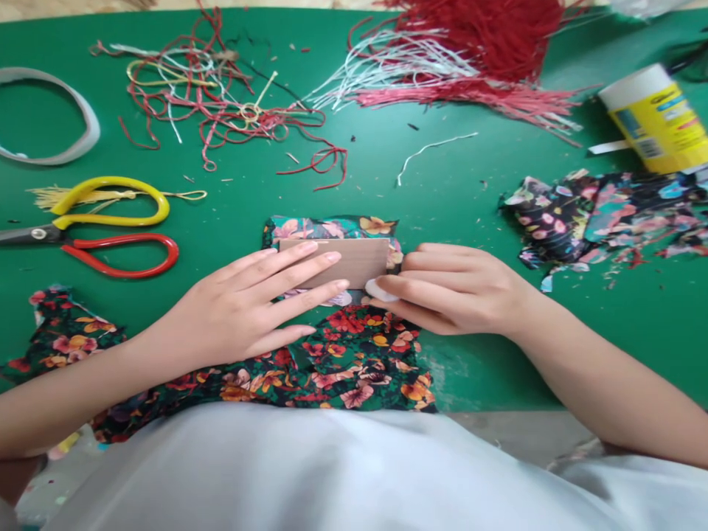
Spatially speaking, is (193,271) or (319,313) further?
(319,313)

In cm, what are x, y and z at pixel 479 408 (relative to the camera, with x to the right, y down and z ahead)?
(11.6, 18.8, 28.0)

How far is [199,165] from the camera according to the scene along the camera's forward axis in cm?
15.1

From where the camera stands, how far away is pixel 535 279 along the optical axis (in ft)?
0.833

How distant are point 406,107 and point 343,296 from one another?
0.629 ft

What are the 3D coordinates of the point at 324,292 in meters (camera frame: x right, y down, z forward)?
(-0.024, 0.028, 0.184)

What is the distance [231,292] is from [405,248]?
0.146 m

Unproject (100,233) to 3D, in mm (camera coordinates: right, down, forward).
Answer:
(-197, -34, 137)

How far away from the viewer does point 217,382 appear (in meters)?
0.192

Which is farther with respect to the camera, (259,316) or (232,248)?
(232,248)

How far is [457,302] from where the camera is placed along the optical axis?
0.162 m

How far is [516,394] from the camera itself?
28.5 centimetres

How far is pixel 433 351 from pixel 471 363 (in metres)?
0.040

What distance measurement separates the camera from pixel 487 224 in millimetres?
228

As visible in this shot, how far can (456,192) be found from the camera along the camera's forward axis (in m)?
0.213

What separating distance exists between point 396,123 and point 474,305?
172mm

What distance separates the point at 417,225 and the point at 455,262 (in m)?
0.052

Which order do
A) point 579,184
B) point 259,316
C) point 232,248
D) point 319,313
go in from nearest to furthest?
point 259,316 < point 232,248 < point 319,313 < point 579,184

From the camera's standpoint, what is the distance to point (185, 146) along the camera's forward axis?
0.474ft

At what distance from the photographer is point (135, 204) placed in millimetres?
143

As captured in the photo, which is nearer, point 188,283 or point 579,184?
point 188,283

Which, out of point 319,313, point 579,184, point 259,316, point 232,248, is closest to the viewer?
point 259,316

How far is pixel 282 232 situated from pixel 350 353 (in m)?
0.149
